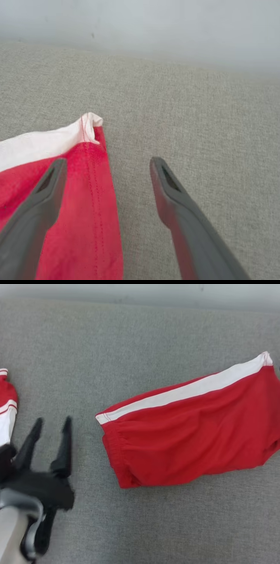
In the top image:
depth reading for the hem near (100,193) (m) ... 0.160
the spot at pixel (19,257) z distance from camera (m) ... 0.054
the spot at pixel (171,20) camera depth (m) ... 0.363
the spot at pixel (102,259) depth estimate (m) ... 0.135
range the hem near (100,193) to the spot at pixel (79,121) (m) ... 0.068
lens-to-spot at pixel (13,224) distance (m) ... 0.063
camera range to the spot at pixel (245,82) (m) ... 0.238
